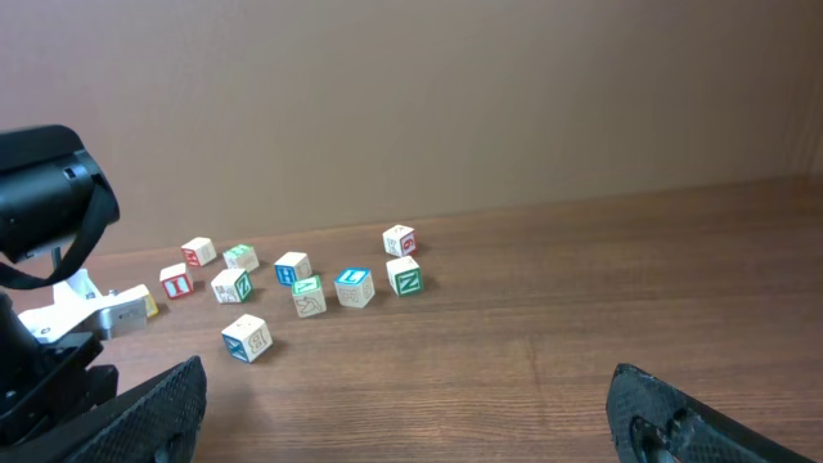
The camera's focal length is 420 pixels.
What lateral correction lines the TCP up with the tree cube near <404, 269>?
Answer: Looks like 6mm to the left.
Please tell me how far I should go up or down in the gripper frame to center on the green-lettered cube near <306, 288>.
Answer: It's 169mm down.
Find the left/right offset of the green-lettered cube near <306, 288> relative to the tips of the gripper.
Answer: From here, 109mm to the left.
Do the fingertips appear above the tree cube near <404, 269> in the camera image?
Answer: No.
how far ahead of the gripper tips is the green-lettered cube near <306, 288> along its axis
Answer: Around 305mm to go.
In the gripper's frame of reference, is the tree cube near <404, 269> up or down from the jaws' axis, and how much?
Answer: It's 155mm down.
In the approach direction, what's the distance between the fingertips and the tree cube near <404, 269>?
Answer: About 321mm along the axis.
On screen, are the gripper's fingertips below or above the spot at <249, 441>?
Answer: The gripper's fingertips appear above the spot at <249, 441> in the photo.
